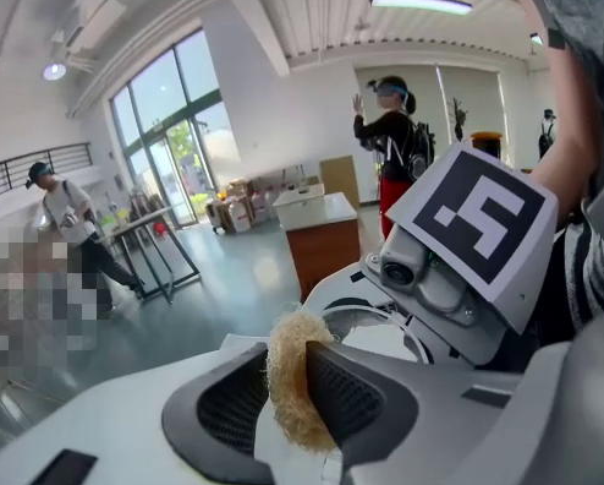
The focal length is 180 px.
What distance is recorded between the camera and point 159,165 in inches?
144.67

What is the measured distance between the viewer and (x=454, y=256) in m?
0.086

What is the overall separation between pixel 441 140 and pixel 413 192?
14.512 ft

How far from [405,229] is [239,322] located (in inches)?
46.44

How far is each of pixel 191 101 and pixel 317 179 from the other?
3.257m

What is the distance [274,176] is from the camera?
3177mm

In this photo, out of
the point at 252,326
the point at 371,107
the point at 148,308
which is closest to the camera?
the point at 252,326

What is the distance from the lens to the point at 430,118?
2.842 m

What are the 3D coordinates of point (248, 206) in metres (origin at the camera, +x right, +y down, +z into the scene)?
(-0.924, -0.638, 3.123)

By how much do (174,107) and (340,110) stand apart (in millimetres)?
3601

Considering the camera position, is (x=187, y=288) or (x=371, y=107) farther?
(x=371, y=107)

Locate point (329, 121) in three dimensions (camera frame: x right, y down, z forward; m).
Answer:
(0.513, -2.126, 2.959)

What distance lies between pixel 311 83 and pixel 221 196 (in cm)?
276.5

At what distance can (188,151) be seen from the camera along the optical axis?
11.588 ft

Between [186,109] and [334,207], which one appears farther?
[186,109]

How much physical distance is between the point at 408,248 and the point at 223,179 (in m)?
4.323

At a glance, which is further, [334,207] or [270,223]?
[270,223]

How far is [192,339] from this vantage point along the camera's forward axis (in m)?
0.955

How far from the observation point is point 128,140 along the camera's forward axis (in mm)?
3353

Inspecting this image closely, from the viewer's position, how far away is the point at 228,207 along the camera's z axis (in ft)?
9.839

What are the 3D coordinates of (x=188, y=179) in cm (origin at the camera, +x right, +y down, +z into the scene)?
(-264.8, -152.3, 381.0)

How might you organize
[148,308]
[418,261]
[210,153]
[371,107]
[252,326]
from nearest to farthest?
[418,261]
[252,326]
[148,308]
[371,107]
[210,153]

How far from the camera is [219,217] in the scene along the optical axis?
10.023 feet
